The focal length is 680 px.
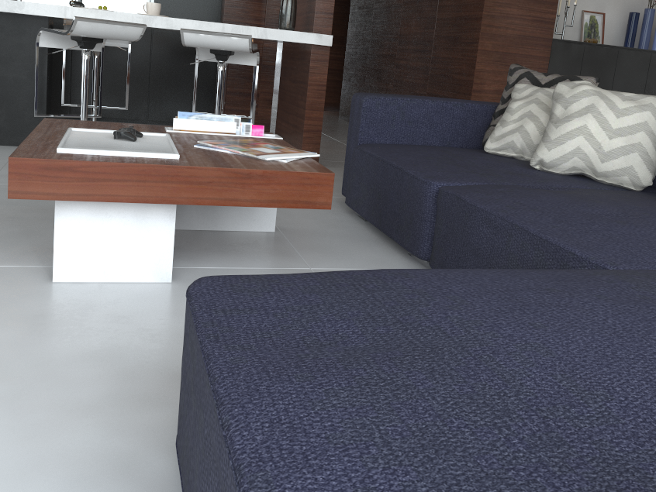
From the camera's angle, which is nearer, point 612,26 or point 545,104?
point 545,104

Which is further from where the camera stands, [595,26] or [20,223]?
[595,26]

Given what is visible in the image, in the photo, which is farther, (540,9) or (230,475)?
(540,9)

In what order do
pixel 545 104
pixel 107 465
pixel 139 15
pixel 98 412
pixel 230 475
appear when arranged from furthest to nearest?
pixel 139 15, pixel 545 104, pixel 98 412, pixel 107 465, pixel 230 475

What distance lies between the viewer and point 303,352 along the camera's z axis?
828mm

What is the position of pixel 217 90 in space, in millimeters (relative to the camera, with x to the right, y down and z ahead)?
(-615, -865, 3737)

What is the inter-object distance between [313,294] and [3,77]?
10.4 ft

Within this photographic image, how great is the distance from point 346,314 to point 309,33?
3.03 metres

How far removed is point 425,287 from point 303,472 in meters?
0.51

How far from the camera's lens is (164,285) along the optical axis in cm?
184

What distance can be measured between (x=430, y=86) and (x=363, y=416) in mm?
4714

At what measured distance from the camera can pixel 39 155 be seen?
1.63 meters

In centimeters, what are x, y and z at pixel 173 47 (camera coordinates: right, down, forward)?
(-115, -148, 497)

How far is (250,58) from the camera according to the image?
388 cm

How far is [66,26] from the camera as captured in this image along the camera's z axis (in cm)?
375

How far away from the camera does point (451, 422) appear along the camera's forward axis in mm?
679

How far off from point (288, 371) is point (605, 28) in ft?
17.2

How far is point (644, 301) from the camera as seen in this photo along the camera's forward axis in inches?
42.2

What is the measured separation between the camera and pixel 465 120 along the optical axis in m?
3.01

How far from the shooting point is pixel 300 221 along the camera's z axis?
8.76ft

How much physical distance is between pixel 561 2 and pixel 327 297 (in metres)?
4.49

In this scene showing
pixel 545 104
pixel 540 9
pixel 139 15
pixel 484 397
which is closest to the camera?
pixel 484 397

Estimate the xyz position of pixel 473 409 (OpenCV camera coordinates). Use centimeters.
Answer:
(14, 16, 71)
